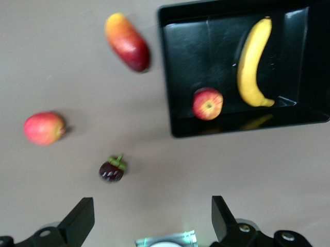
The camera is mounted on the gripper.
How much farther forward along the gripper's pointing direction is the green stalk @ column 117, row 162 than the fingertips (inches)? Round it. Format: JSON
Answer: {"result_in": 13}
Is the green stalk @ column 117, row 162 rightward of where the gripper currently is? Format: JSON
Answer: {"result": false}
